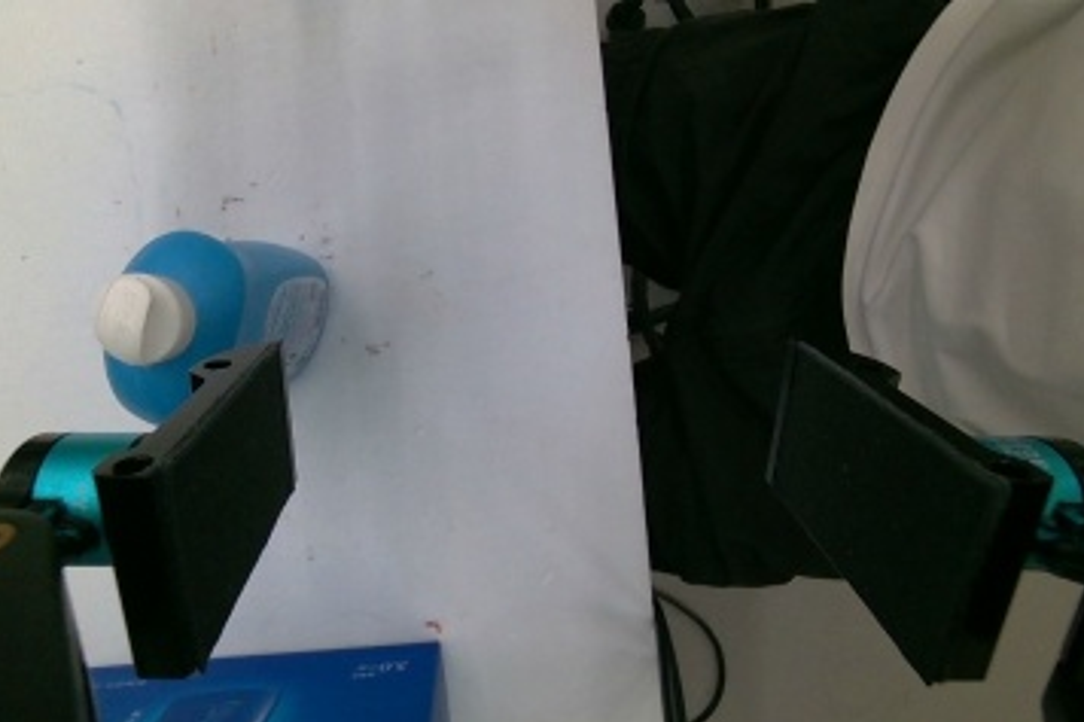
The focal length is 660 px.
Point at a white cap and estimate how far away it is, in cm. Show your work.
Pixel: (144, 324)
Endpoints: (144, 275), (144, 364)
Span in the image = 364 - 275 = 89 px
Real span ~ 3.1 cm
Depth = focal length * real span / span in the image = 660 * 3.1 / 89 = 23.0 cm
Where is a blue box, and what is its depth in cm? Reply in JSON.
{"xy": [369, 690], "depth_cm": 39.1}
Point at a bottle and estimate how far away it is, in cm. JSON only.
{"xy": [208, 297], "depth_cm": 25.4}
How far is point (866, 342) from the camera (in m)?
0.408
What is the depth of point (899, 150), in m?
0.392
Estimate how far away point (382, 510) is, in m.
0.436
